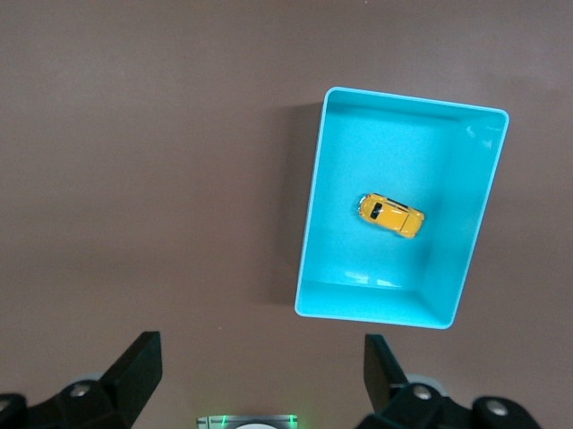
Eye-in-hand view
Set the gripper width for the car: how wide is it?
1.7 inches

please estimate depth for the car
21.1 inches

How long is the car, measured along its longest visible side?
4.1 inches

